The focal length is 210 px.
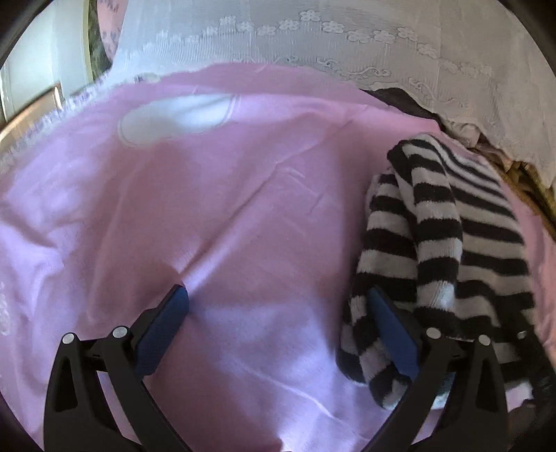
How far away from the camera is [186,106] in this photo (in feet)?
0.723

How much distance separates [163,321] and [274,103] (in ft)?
0.822

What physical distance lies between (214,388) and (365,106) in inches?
14.27

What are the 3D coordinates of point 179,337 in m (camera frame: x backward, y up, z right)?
(-0.090, -0.055, -0.048)

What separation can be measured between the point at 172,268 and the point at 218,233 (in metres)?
0.035

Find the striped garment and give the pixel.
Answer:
[434, 250]

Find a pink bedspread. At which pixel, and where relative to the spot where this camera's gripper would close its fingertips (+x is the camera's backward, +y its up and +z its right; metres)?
(215, 216), offset (-0.006, 0.043, -0.039)

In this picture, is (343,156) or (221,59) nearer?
(343,156)

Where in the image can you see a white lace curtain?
(348, 38)

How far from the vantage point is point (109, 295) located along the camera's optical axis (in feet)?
0.318

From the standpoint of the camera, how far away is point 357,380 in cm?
8.5

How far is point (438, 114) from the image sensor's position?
0.363m

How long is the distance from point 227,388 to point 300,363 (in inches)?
1.49

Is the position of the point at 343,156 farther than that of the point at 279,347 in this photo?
Yes

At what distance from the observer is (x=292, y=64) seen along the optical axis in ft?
1.423

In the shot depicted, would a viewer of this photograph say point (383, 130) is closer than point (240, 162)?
No

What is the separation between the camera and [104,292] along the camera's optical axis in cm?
9.8

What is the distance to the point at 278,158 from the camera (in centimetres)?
17.8

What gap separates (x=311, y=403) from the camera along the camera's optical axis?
8.1 cm

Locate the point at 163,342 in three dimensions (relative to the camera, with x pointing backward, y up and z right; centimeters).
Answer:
(-7.5, -5.0, -4.9)
